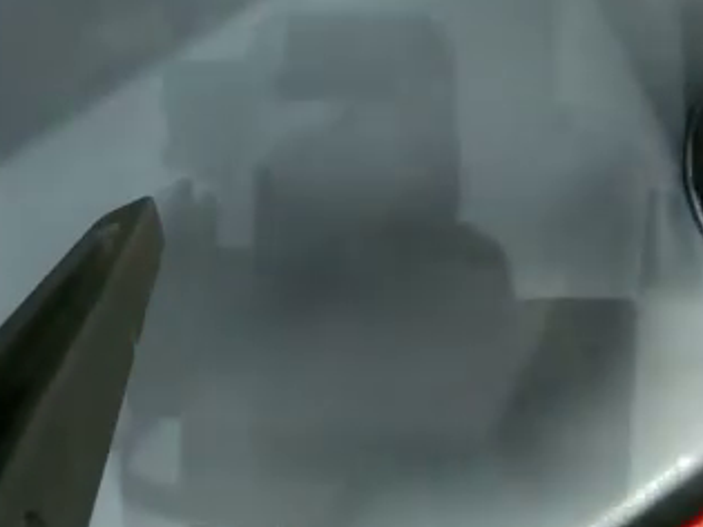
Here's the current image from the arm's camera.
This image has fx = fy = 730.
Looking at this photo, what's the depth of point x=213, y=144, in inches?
around 6.7 in
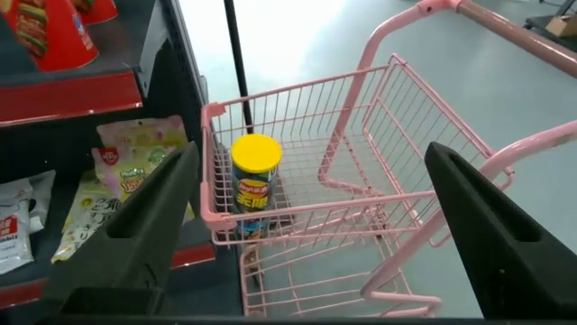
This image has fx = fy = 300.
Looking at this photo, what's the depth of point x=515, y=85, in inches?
around 83.4 in
